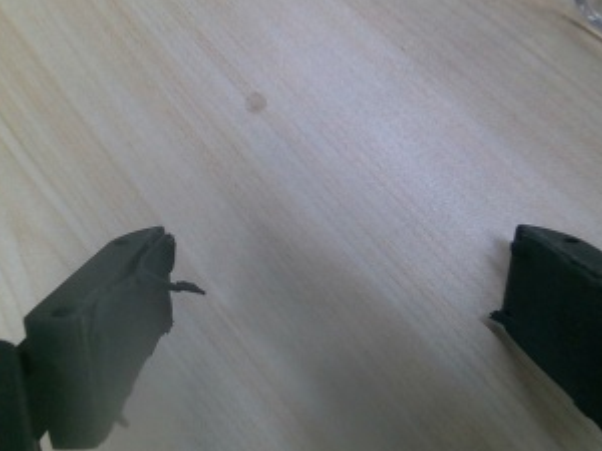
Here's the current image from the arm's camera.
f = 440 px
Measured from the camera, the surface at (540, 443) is 9.5 centimetres away.
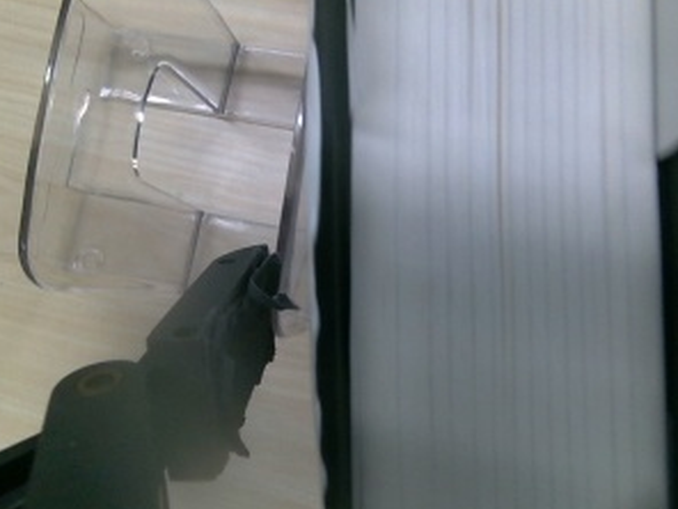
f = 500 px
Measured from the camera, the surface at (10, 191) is 29.9 centimetres away.
